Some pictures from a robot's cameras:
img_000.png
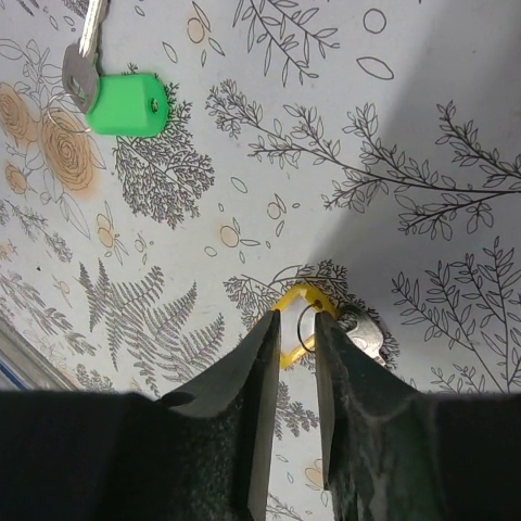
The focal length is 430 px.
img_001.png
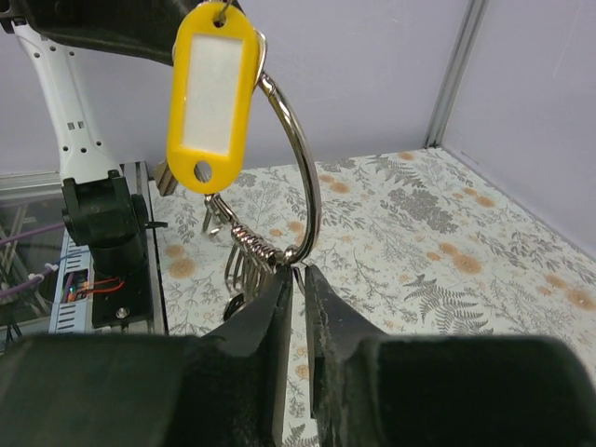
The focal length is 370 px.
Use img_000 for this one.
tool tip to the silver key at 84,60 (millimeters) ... 132
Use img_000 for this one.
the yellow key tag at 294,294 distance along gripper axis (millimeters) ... 11
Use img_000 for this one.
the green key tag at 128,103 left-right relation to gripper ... left
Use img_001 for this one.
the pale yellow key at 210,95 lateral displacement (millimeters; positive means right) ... -24
